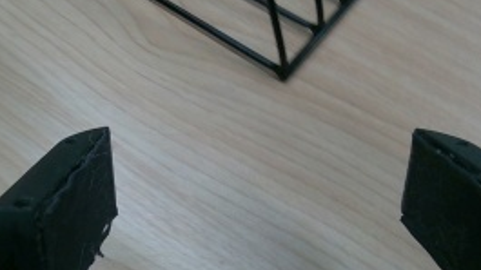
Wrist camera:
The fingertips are 1.5 in off the table.
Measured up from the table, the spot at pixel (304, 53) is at 0.0 in.
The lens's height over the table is 5.4 in.
